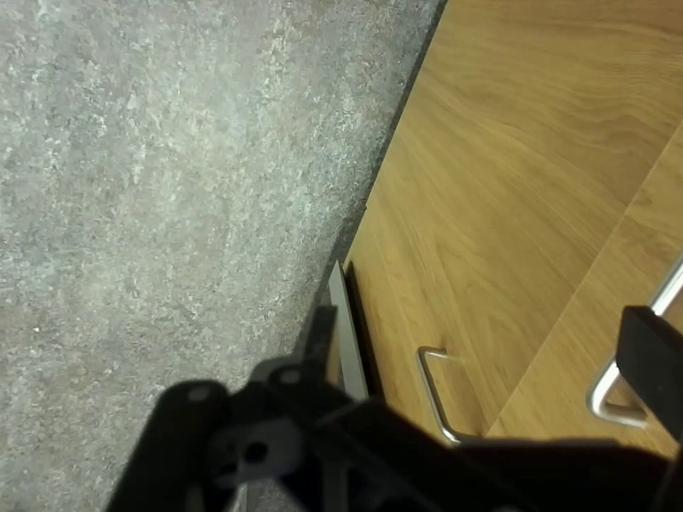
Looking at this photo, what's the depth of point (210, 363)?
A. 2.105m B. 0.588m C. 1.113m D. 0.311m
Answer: C
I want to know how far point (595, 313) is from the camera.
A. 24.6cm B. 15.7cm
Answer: A
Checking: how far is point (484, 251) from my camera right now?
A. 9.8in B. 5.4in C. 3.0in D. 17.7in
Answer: D
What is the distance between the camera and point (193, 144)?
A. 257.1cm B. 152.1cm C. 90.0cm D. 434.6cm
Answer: C
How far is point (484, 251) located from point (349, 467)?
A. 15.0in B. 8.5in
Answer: A
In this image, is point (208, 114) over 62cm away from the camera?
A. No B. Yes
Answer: B
